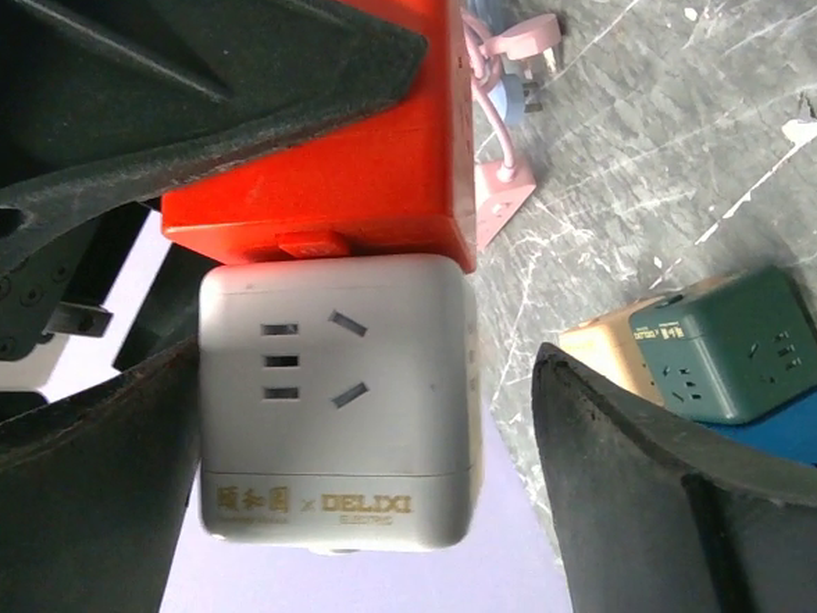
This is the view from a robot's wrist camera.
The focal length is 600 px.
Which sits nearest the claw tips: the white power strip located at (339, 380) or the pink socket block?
It's the white power strip that's closer.
